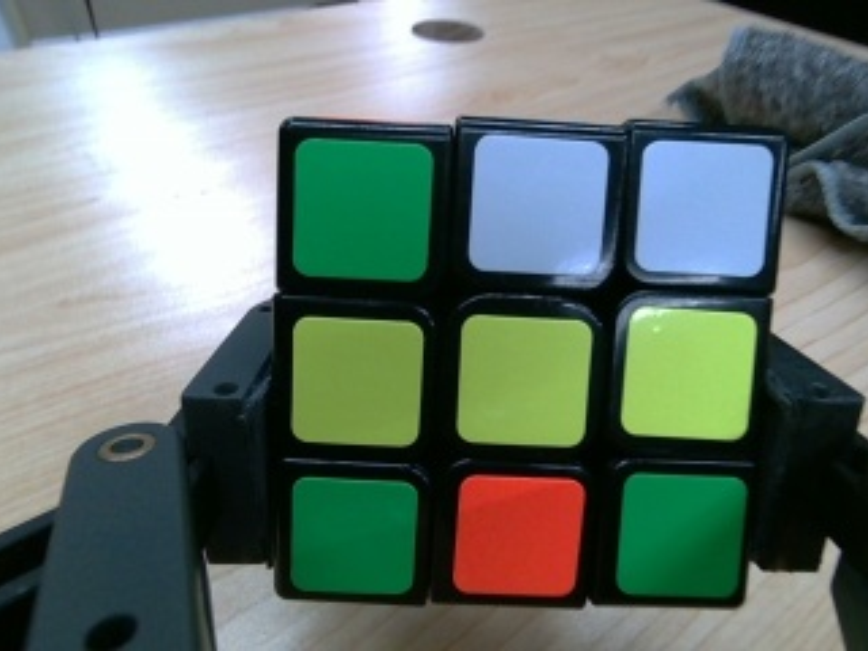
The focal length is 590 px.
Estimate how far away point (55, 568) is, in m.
0.052
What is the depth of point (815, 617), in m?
0.123
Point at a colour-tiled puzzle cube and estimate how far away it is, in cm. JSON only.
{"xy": [522, 305], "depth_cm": 7.3}
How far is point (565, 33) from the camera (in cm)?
40.2
